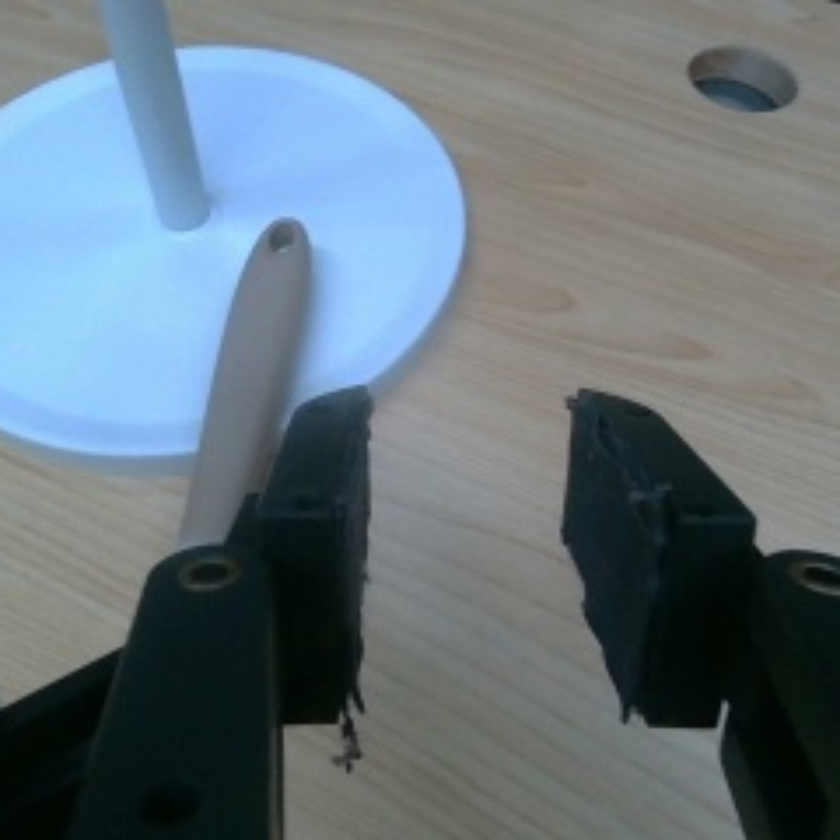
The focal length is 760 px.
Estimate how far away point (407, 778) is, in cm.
19.5
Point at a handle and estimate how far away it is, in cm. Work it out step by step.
Pixel: (250, 376)
Endpoints: (215, 378), (286, 396)
Size in pixels = √((286 - 215)² + (396 - 378)²) = 73 px
Actual size ≈ 2.2 cm
Distance from the camera = focal length × actual size / size in pixels = 760 × 2.2 / 73 = 22.9 cm
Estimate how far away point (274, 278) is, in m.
0.244
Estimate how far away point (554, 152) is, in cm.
32.1
